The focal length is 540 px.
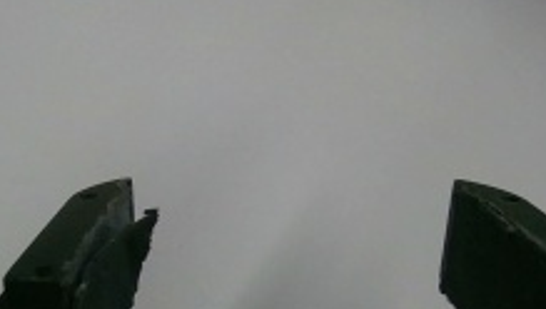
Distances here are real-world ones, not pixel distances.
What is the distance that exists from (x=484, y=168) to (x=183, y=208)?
0.416ft

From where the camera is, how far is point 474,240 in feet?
0.301

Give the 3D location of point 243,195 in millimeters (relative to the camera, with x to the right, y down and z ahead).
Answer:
(-12, 16, 209)

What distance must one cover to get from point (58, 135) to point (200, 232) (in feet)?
0.238

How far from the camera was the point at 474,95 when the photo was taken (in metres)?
0.257

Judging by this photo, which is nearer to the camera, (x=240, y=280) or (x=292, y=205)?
(x=240, y=280)

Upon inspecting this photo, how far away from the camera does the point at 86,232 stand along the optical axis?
0.261ft

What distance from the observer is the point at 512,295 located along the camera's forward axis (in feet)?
0.269

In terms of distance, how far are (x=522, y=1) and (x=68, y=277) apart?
30.4cm

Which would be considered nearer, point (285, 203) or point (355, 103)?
point (285, 203)

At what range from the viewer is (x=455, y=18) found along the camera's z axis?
11.39 inches

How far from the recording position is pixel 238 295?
18.4 centimetres

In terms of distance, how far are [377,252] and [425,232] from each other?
0.022m

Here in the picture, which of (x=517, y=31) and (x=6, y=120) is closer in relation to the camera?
(x=6, y=120)

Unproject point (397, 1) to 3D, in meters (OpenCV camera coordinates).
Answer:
(0.065, -0.080, 0.292)

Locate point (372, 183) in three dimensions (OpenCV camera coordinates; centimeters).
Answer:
(4.0, 1.2, 22.0)

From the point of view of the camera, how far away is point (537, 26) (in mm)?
295

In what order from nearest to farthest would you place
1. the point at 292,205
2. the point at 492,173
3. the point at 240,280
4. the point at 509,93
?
the point at 240,280 → the point at 292,205 → the point at 492,173 → the point at 509,93

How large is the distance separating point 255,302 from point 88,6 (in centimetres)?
16.9

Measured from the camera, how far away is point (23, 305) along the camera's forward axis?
6.7 centimetres

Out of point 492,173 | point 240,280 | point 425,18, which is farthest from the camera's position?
point 425,18

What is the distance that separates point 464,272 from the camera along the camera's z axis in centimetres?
9.4
